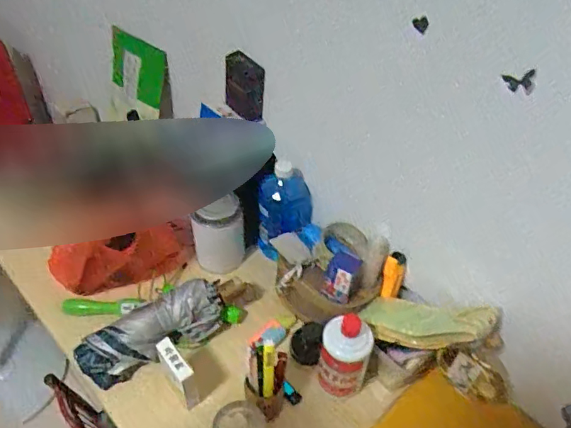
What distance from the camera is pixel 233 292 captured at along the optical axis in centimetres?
93.3

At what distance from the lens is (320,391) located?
2.868 feet

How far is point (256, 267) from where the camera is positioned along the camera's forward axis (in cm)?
104.8

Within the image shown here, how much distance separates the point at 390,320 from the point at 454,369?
5.66 inches

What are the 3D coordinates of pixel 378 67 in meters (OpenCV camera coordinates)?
(0.168, -0.264, 0.897)

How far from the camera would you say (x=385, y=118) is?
86.9 centimetres

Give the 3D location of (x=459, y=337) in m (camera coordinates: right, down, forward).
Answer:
(0.253, 0.179, 0.727)

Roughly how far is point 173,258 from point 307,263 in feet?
0.987

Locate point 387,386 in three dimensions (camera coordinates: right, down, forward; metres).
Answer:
(0.175, 0.296, 0.854)

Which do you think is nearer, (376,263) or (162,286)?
(376,263)

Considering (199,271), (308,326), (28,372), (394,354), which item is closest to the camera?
(394,354)

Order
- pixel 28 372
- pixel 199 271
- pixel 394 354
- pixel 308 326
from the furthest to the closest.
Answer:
pixel 28 372
pixel 199 271
pixel 308 326
pixel 394 354

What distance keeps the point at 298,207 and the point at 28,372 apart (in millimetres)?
790

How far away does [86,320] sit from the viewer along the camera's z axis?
95.8cm

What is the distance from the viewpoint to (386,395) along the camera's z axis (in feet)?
2.817

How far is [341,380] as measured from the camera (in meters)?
0.806

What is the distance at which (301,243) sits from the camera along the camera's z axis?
3.082ft

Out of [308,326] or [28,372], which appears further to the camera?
[28,372]

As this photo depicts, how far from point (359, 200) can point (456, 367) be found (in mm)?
333

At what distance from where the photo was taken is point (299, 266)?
35.33 inches

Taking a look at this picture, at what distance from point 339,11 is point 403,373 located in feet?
2.000

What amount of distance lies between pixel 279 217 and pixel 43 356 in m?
0.698

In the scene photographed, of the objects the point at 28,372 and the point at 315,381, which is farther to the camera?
the point at 28,372
